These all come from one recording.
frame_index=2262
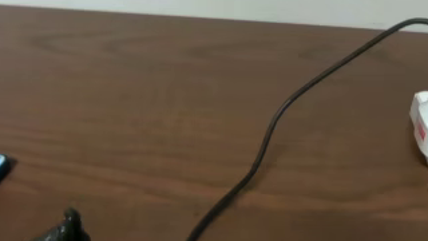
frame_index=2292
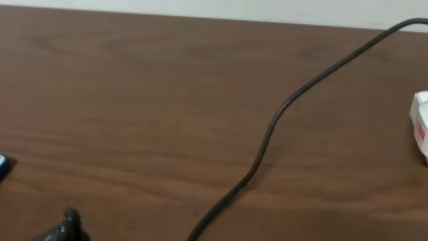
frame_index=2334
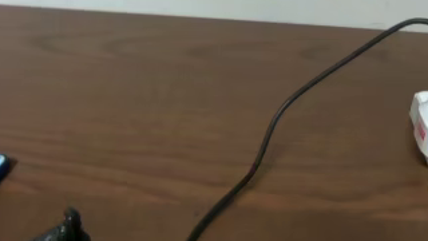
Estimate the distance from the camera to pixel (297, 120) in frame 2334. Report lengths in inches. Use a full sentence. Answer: The distance between the lens and pixel (297, 120) in frame 2334 is 16.2 inches.
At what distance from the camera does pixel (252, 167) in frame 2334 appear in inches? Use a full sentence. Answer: Looking through the camera, pixel (252, 167) in frame 2334 is about 13.8 inches away.
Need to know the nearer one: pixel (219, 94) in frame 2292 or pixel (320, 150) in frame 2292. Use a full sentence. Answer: In the comparison between pixel (219, 94) in frame 2292 and pixel (320, 150) in frame 2292, the closer to the camera is pixel (320, 150) in frame 2292.
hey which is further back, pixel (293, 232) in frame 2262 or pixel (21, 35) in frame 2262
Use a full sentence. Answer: Out of pixel (293, 232) in frame 2262 and pixel (21, 35) in frame 2262, the one further from the camera is pixel (21, 35) in frame 2262.
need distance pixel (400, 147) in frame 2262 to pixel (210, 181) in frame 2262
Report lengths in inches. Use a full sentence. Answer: In the real scene, pixel (400, 147) in frame 2262 and pixel (210, 181) in frame 2262 are separated by 6.7 inches, point to point.
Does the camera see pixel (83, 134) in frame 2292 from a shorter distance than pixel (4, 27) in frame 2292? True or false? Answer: True
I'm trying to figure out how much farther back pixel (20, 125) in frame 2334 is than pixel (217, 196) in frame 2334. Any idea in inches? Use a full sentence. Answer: Measured from the camera, pixel (20, 125) in frame 2334 sits behind pixel (217, 196) in frame 2334 by 3.6 inches.
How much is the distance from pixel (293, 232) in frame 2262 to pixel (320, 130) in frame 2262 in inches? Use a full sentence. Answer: Measured in 3D, the distance from pixel (293, 232) in frame 2262 to pixel (320, 130) in frame 2262 is 4.8 inches.
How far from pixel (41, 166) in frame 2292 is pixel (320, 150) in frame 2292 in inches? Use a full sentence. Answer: The vector from pixel (320, 150) in frame 2292 to pixel (41, 166) in frame 2292 has a length of 9.0 inches.
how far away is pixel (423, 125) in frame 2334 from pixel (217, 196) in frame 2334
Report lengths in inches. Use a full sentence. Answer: A string stretched from pixel (217, 196) in frame 2334 to pixel (423, 125) in frame 2334 would measure 6.6 inches.
